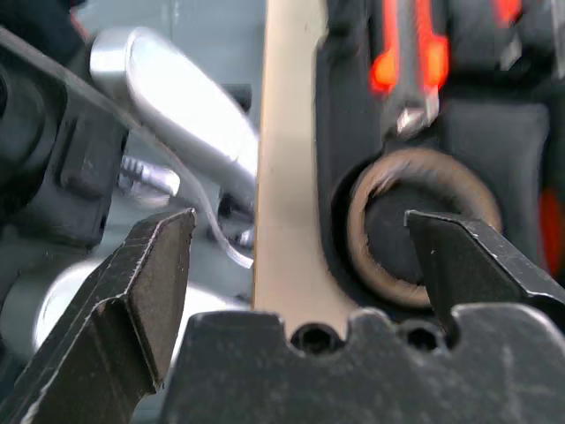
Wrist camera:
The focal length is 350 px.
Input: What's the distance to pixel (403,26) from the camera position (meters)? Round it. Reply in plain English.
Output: Pixel (403,26) has a depth from the camera of 0.14 m.
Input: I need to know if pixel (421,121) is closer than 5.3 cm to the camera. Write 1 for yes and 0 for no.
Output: 0
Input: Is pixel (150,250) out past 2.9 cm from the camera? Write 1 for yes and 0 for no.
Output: 1
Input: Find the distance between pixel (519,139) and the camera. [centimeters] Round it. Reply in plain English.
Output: The distance from the camera to pixel (519,139) is 12 cm.
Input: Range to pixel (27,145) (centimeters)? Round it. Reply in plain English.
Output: The distance between the lens and pixel (27,145) is 24 cm.
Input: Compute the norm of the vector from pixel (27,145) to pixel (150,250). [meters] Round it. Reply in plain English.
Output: The actual distance between pixel (27,145) and pixel (150,250) is close to 0.23 m.
